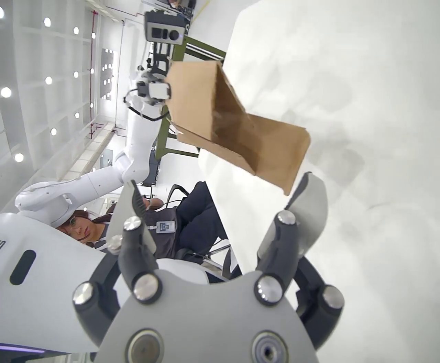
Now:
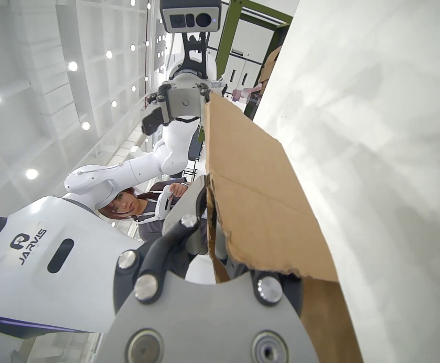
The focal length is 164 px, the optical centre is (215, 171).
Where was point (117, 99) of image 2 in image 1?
[57, 126]
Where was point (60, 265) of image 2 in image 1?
[23, 277]
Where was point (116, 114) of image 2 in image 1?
[56, 144]
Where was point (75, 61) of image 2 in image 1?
[8, 87]
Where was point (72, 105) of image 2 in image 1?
[3, 135]
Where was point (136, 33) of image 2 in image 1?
[80, 61]
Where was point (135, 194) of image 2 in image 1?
[90, 218]
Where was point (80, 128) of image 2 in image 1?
[11, 160]
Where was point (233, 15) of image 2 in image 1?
[180, 48]
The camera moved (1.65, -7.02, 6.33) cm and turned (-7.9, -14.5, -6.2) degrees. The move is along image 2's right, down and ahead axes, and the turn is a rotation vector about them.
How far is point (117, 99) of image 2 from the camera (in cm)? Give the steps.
In image 1: (57, 126)
Lens distortion: too large to triangulate
Depth by eye ≈ 566.6 cm
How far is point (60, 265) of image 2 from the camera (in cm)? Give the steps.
In image 1: (23, 277)
Lens distortion: too large to triangulate
Depth by eye ≈ 29.7 cm
